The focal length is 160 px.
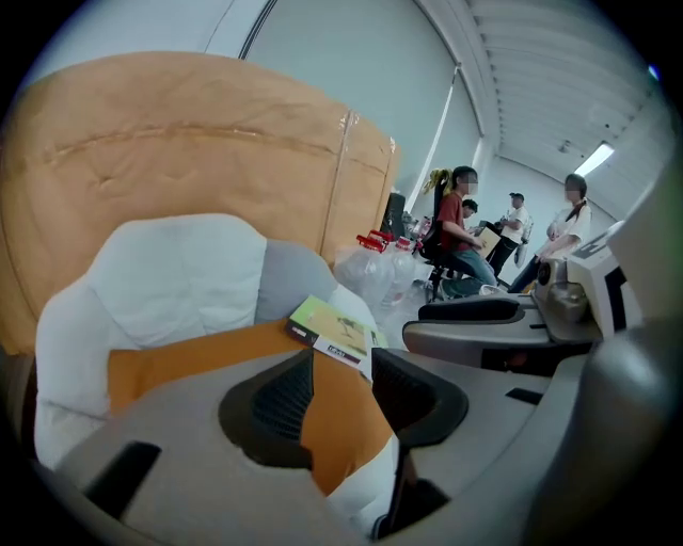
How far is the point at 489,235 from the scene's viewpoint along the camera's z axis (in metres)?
1.058

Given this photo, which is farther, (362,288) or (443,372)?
(362,288)

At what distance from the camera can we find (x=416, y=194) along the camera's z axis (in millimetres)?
1525

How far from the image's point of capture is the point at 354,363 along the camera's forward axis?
0.904 ft

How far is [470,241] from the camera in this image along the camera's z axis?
104.1 centimetres

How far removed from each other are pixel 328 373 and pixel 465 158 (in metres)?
3.234

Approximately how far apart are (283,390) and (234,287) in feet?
1.247

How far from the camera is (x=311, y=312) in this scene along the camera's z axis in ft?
1.109

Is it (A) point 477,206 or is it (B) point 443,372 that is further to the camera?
(A) point 477,206

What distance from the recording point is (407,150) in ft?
3.658

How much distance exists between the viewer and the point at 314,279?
47.4 centimetres

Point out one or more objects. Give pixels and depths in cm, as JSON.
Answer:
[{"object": "book", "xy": [333, 328], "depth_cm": 32.1}]

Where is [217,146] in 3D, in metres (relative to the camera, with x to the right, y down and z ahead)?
(-0.324, -0.322, 0.296)

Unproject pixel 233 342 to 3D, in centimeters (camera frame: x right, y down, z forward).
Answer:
(-19.6, 13.4, 24.6)

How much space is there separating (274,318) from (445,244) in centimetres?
133.6

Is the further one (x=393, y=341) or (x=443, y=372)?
(x=393, y=341)

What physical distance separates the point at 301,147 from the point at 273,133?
0.334 feet

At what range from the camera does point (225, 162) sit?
33.4 cm
